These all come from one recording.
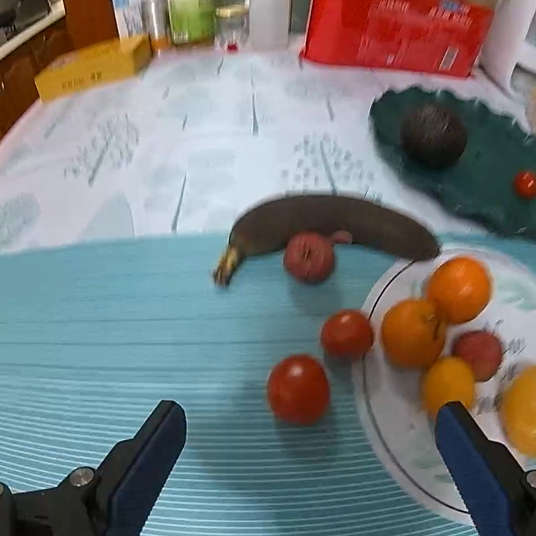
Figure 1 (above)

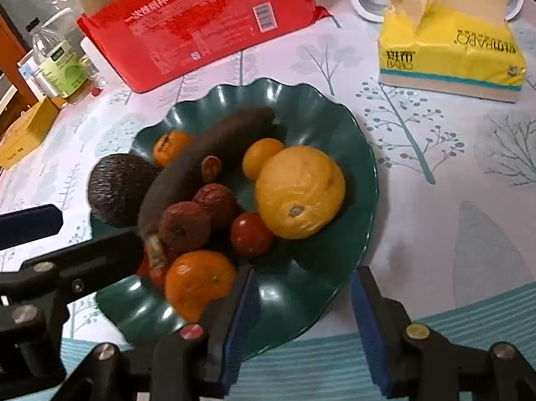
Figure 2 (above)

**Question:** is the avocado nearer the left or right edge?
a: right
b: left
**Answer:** b

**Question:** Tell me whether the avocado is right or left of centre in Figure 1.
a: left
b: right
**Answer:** b

